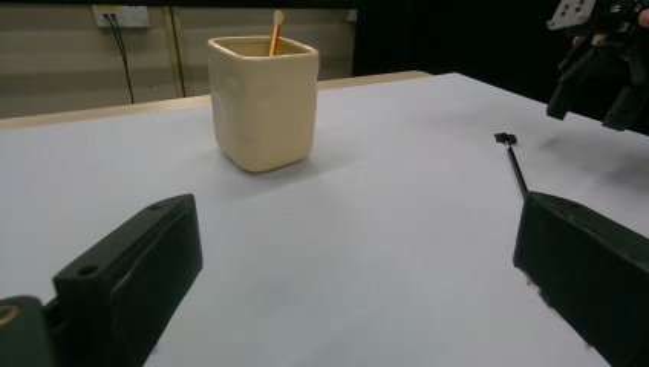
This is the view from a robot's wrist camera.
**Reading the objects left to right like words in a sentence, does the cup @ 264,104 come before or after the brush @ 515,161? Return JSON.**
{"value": "before"}

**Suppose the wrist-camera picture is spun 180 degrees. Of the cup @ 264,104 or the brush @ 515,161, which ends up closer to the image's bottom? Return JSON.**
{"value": "the cup"}

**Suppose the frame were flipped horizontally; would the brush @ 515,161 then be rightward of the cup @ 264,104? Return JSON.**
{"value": "no"}

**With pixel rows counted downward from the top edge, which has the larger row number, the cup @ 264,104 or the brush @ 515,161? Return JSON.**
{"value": "the brush"}

